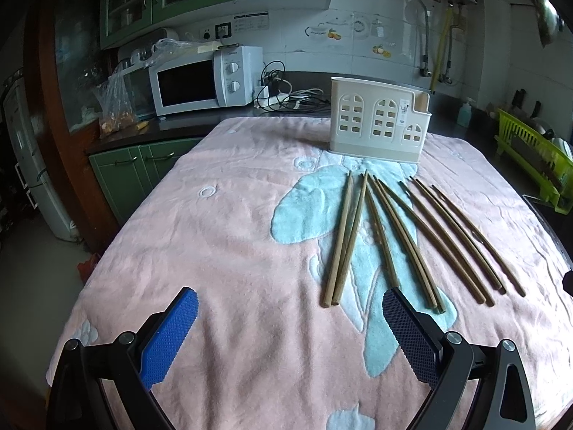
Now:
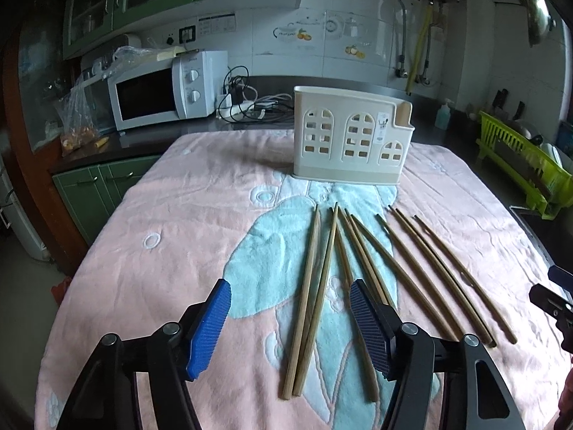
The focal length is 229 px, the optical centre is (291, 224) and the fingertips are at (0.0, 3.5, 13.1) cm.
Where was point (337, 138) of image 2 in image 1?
[367, 119]
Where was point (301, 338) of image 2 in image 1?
[339, 262]
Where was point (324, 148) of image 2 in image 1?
[355, 127]
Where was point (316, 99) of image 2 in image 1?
[349, 86]
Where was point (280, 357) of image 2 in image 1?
[321, 273]
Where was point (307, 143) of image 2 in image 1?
[341, 122]
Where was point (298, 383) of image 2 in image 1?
[337, 295]
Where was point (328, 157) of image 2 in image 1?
[359, 135]
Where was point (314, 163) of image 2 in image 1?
[347, 140]
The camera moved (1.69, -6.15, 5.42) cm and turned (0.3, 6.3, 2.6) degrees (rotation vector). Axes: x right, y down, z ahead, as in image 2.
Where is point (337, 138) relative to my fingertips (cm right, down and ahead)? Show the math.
Match in image 1: (367, 119)
Lens distortion: too large to triangulate
Estimated depth ≈ 31.9 cm
Right of the camera ≈ 6.9 cm
Down from the camera ≈ -12.9 cm
Offset = (right, down, depth) - fingertips = (6.9, -12.9, 31.9) - (0.0, 3.5, 13.1) = (6.9, -16.4, 18.8) cm
Between the fingers? no
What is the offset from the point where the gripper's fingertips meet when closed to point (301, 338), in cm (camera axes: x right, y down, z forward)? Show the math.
Match in image 1: (339, 262)
Lens distortion: too large to triangulate
Estimated depth ≈ 17.6 cm
Right of the camera ≈ 0.9 cm
Down from the camera ≈ 9.6 cm
Offset = (right, down, depth) - fingertips = (0.9, 9.6, 17.6) - (0.0, 3.5, 13.1) = (0.9, 6.1, 4.5) cm
Between the fingers? no
